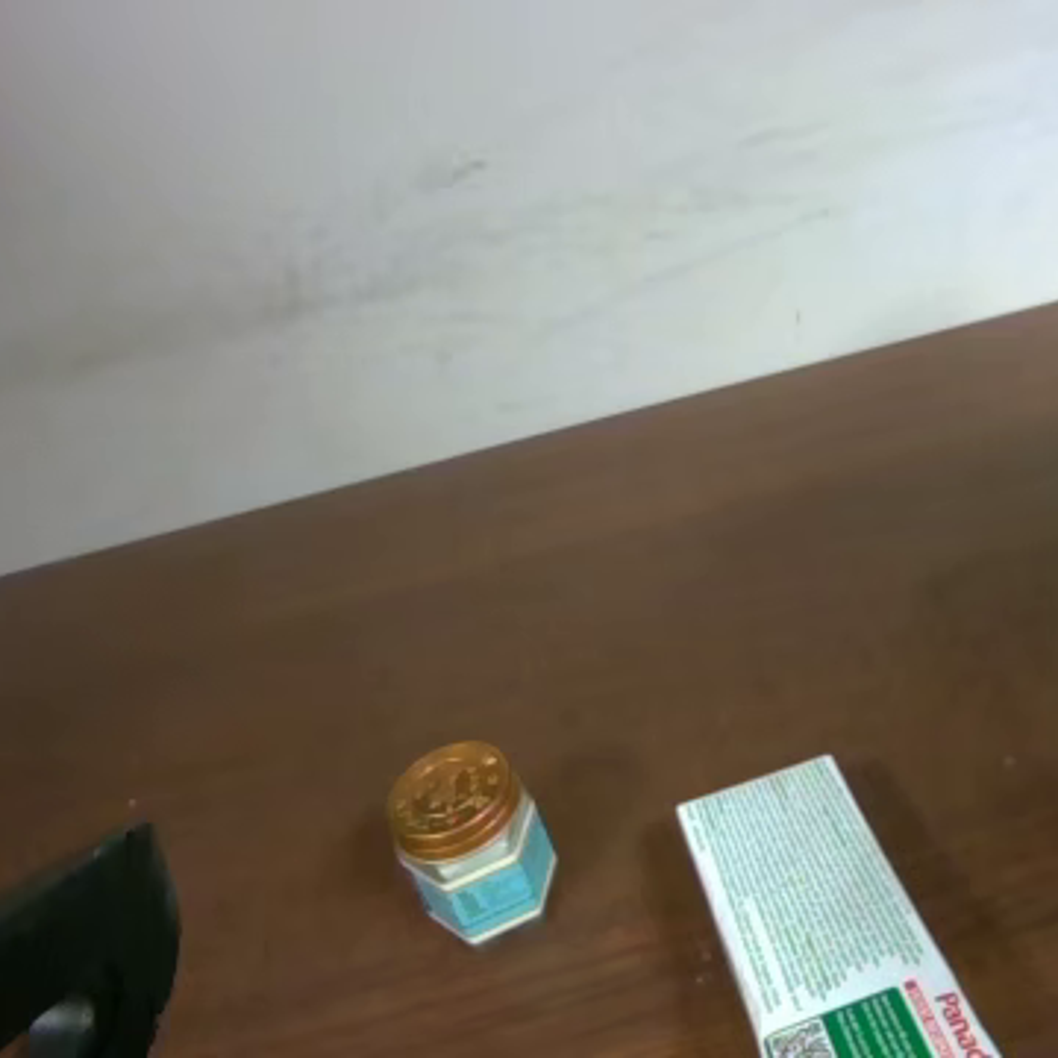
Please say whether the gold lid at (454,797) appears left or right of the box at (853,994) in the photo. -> Left
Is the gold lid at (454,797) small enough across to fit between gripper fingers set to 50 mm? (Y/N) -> Y
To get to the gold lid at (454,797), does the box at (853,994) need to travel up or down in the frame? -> Up
